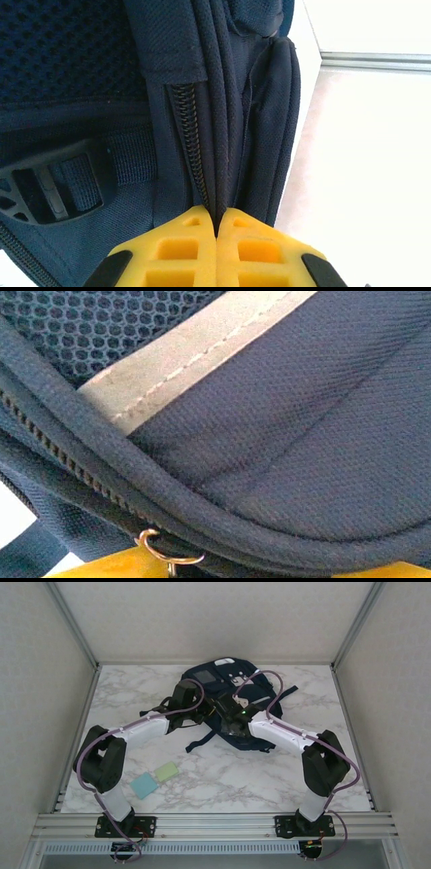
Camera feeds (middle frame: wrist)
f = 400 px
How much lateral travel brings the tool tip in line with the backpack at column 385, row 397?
right 1.1 inches

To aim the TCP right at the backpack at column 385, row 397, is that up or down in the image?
up

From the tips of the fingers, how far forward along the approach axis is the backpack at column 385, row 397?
0.3 inches

